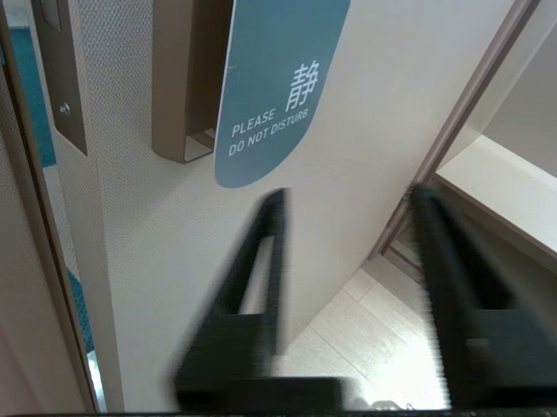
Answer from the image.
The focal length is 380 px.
<question>How far does the camera sit from the spot at 314,322?
(A) 2250 millimeters
(B) 1067 millimeters
(C) 735 millimeters
(D) 1549 millimeters</question>
<answer>B</answer>
<question>Estimate the distance from the camera to the spot at 22,368.
(A) 102 millimeters
(B) 364 millimeters
(C) 193 millimeters</question>
<answer>B</answer>
<question>Find the depth of the spot at 55,288.
(A) 522 millimeters
(B) 908 millimeters
(C) 300 millimeters</question>
<answer>C</answer>
<question>Find the depth of the spot at 58,116.
(A) 96 millimeters
(B) 205 millimeters
(C) 435 millimeters
(D) 926 millimeters</question>
<answer>B</answer>
<question>Is the spot at 300,347 nearer the camera than the spot at 152,371 is?
(A) No
(B) Yes</question>
<answer>A</answer>
<question>Depth of the spot at 133,162 from the viewer?
(A) 109 millimeters
(B) 161 millimeters
(C) 239 millimeters</question>
<answer>C</answer>
<question>Roughly how far is the spot at 58,116 from the spot at 314,322 in the actual scene?
(A) 966 millimeters
(B) 1941 millimeters
(C) 1369 millimeters</question>
<answer>A</answer>
